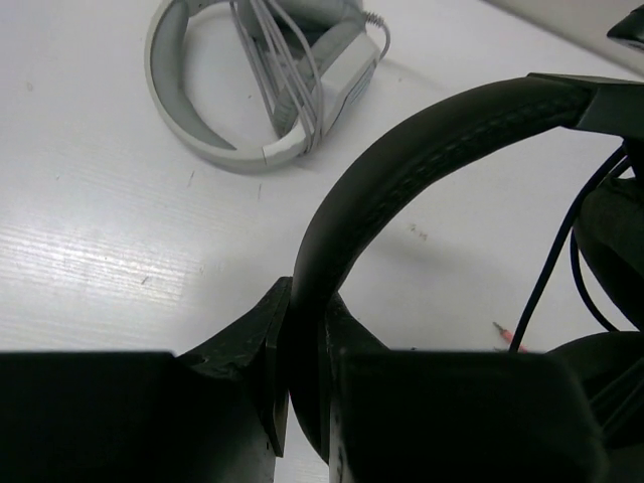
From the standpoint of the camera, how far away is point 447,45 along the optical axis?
0.47 meters

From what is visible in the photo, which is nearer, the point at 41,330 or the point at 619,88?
the point at 619,88

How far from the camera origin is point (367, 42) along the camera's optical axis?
1.087 ft

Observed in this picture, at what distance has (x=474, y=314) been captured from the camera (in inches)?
17.31

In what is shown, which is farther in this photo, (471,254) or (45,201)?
(471,254)

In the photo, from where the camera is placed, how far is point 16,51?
33.9 centimetres

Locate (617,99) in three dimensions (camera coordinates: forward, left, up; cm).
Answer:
(8.8, -6.6, 3.3)

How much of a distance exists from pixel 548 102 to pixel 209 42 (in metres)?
0.38

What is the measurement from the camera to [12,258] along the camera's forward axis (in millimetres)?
322

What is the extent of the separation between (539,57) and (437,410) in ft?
1.98

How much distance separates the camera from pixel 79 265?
33.5cm

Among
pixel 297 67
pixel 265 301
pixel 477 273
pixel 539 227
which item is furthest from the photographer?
pixel 539 227

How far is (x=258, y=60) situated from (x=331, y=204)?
342mm

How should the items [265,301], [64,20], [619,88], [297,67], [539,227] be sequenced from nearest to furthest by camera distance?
[619,88] → [265,301] → [297,67] → [64,20] → [539,227]

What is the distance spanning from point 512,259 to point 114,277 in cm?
42.2

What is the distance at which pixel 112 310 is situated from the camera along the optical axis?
13.33 inches

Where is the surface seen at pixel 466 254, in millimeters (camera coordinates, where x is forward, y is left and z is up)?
(445, -163, -10)

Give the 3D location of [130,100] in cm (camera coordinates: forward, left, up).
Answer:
(36.1, 17.6, 13.3)

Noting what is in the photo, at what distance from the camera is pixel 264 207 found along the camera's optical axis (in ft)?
1.27

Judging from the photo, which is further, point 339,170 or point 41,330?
point 339,170

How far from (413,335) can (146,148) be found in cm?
32.1

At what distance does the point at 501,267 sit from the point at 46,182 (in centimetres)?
46.7

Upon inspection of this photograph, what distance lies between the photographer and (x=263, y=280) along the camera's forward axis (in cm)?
37.8
